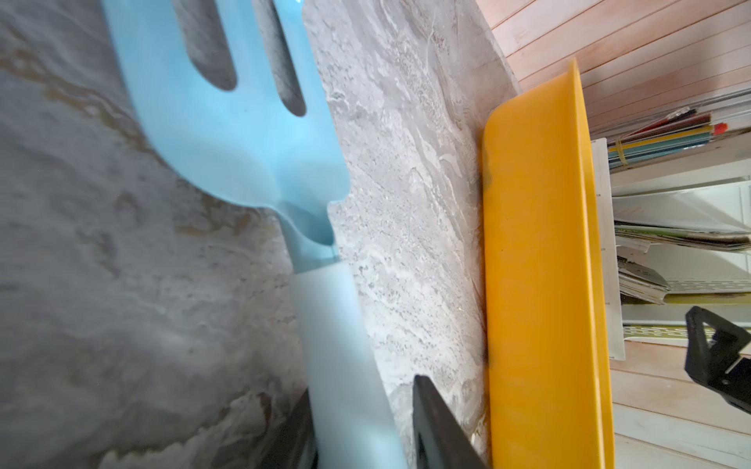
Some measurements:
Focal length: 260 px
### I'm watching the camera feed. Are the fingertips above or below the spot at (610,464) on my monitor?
above

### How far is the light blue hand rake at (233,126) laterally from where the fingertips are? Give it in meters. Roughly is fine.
left: 0.04 m

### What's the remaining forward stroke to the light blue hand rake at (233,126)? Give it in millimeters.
18 mm

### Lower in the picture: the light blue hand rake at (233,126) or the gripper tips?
the gripper tips

